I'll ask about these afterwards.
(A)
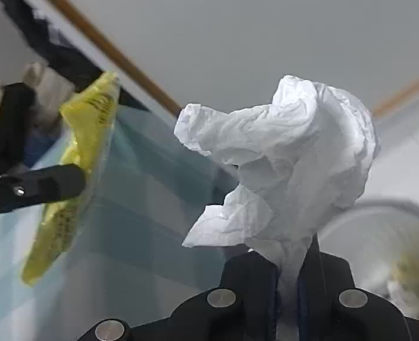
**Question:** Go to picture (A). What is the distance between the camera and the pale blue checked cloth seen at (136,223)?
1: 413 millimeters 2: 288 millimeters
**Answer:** 1: 413 millimeters

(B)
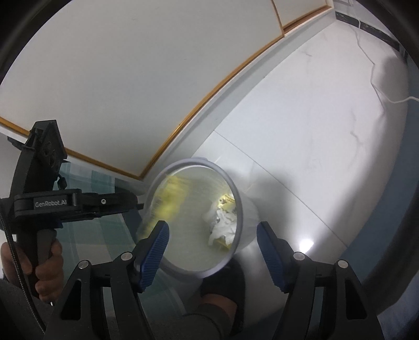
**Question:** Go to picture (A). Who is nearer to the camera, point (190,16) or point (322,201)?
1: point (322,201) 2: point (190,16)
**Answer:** 1: point (322,201)

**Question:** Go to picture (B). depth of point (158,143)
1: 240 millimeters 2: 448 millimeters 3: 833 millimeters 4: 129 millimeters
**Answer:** 2: 448 millimeters

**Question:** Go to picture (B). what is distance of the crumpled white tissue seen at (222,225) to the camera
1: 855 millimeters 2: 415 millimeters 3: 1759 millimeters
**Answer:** 2: 415 millimeters

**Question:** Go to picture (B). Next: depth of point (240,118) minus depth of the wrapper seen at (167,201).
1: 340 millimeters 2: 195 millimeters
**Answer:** 2: 195 millimeters

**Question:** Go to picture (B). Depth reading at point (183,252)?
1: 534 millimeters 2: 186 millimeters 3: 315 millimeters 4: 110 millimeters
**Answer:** 3: 315 millimeters

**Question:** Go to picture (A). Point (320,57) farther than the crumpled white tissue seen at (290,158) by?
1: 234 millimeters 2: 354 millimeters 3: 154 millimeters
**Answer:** 2: 354 millimeters

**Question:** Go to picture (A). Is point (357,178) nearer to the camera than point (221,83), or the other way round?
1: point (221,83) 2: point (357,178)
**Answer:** 2: point (357,178)

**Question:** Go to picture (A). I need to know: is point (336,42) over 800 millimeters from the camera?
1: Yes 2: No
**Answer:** 2: No

